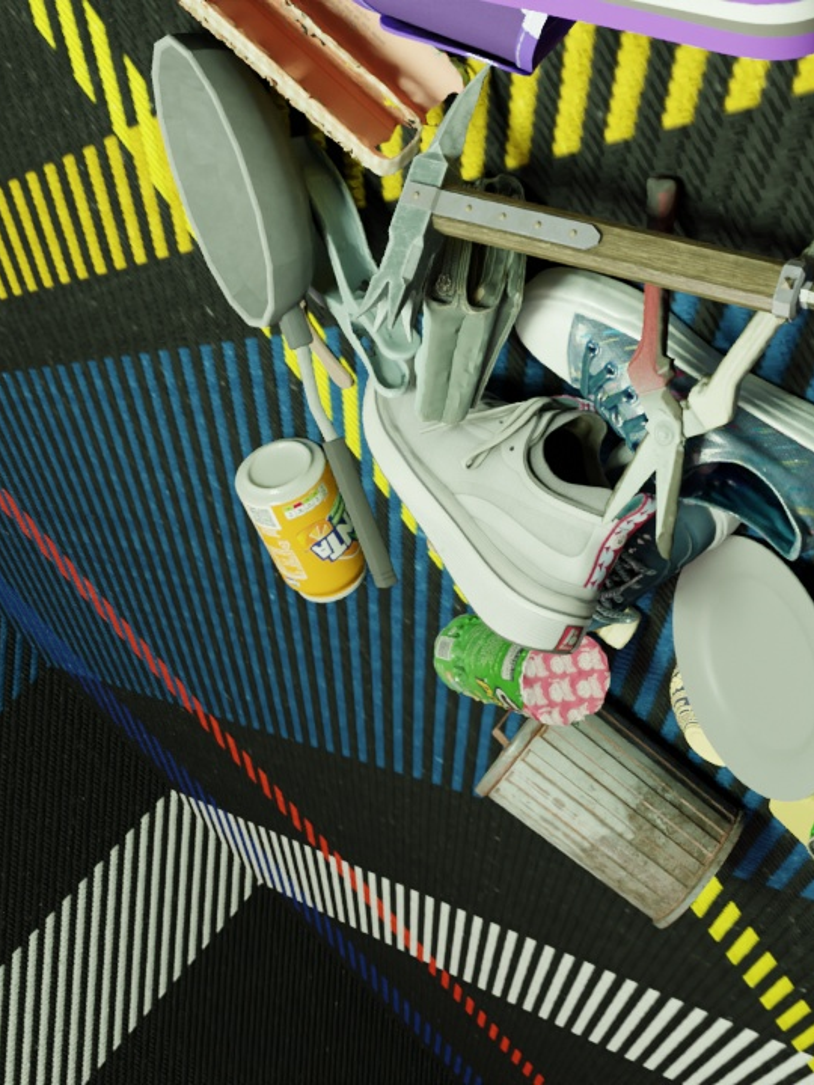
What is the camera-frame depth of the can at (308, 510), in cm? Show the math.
Opposite edges: (267, 444), (336, 600)
Physical size parallel to the image plane: about 14.9 cm
Size in the image = sqrt((336 - 267)^2 + (600 - 444)^2) = 171 px
Focal length: about 1380 px
Distance from the camera = focal length * physical size / size in the image = 1380 * 14.9 / 171 = 120.2 cm
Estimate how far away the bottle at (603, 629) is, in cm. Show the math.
Opposite edges: (431, 562), (640, 628)
Physical size parallel to the image plane: about 16.3 cm
Size in the image = sqrt((640 - 431)^2 + (628 - 562)^2) = 219 px
Distance from the camera = focal length * physical size / size in the image = 1380 * 16.3 / 219 = 102.7 cm
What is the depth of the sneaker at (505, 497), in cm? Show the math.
Opposite edges: (534, 396), (532, 649)
Physical size parallel to the image plane: about 15.8 cm
Size in the image = sqrt((534 - 532)^2 + (649 - 396)^2) = 253 px
Distance from the camera = focal length * physical size / size in the image = 1380 * 15.8 / 253 = 86.2 cm
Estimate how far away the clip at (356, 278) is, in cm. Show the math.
Opposite edges: (294, 140), (409, 386)
Physical size parallel to the image plane: about 16.5 cm
Size in the image = sqrt((409 - 294)^2 + (386 - 140)^2) = 272 px
Distance from the camera = focal length * physical size / size in the image = 1380 * 16.5 / 272 = 83.7 cm
